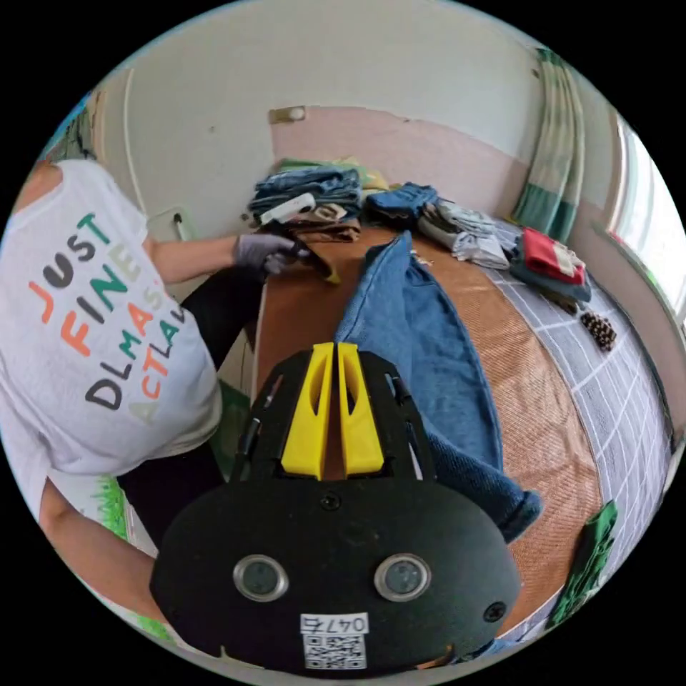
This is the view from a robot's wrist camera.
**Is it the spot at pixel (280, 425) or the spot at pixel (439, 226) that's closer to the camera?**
the spot at pixel (280, 425)

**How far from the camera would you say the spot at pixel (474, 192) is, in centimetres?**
113.5cm

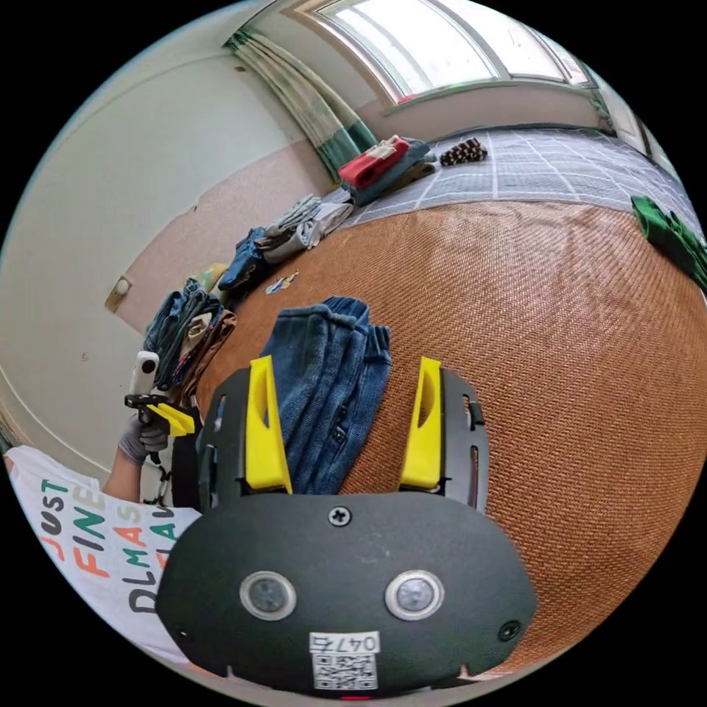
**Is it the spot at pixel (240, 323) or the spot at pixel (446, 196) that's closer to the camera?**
the spot at pixel (446, 196)

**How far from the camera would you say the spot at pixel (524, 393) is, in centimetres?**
15.1cm

